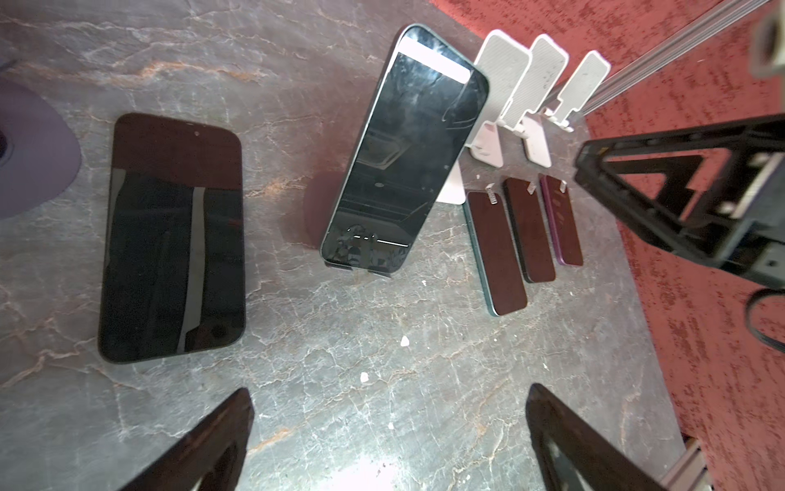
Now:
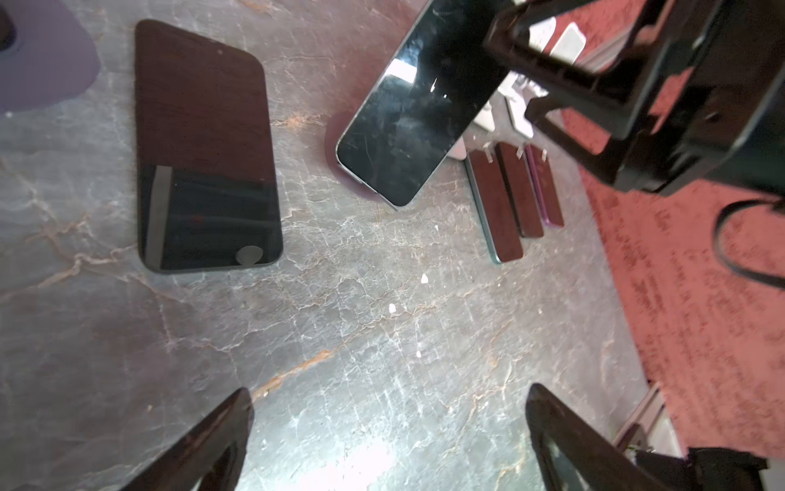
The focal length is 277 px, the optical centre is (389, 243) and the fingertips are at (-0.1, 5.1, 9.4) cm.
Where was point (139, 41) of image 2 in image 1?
[118, 136]
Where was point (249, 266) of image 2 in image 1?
[210, 347]
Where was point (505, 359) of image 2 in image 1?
[497, 425]
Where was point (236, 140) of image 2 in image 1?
[206, 220]
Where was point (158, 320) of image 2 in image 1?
[114, 410]
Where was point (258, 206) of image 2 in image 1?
[223, 284]
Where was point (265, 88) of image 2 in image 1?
[241, 161]
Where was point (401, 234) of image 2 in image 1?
[382, 294]
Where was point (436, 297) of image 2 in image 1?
[417, 361]
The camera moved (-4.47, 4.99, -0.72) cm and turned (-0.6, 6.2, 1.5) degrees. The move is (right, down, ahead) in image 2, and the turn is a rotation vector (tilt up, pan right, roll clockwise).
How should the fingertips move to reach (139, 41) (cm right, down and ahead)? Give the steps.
Same point in image 1: (118, 136)
Lens distortion: small
With the camera's turn undone = (118, 136) rotated by (0.6, -6.2, -1.5) degrees = (47, 127)
Parallax in x = 47 - 139 = -92 px
Pixels from centre = 47 - 389 = -342 px
Depth = (focal length × move right - pixels from centre × move ahead) / parallax = (277 × (-4.47) - (-342) × (-0.72)) / (-92) = (-1238.19 - 246.24) / (-92) = -1484.43 / (-92) = 16.1 cm
Right of the camera ≈ -14.6 cm
Down from the camera ≈ -11.0 cm
From the fingertips = (right, down, depth) - fingertips = (-14.6, -11.0, 16.1) - (-0.1, 5.1, 9.4) = (-14.5, -16.1, 6.7) cm
Between the fingers? no
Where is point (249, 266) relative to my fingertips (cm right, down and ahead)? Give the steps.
Same point in image 1: (210, 347)
Lens distortion: small
With the camera's turn undone = (210, 347) rotated by (0.6, -6.2, -1.5) degrees = (168, 357)
Parallax in y = 357 - 266 = 91 px
Pixels from centre = 357 - 243 = 114 px
Depth = (focal length × move down - pixels from centre × move ahead) / parallax = (277 × 4.99 - 114 × (-0.72)) / 91 = (1382.23 - (-82.08)) / 91 = 1464.31 / 91 = 16.1 cm
Right of the camera = (x - centre x) × depth / focal length = (249 - 389) × 16.1 / 277 = -8.1 cm
Down from the camera = (y - centre y) × depth / focal length = (266 - 243) × 16.1 / 277 = 1.3 cm
From the fingertips = (right, down, depth) - fingertips = (-8.1, 1.3, 16.1) - (-0.1, 5.1, 9.4) = (-8.0, -3.8, 6.7) cm
Between the fingers? no
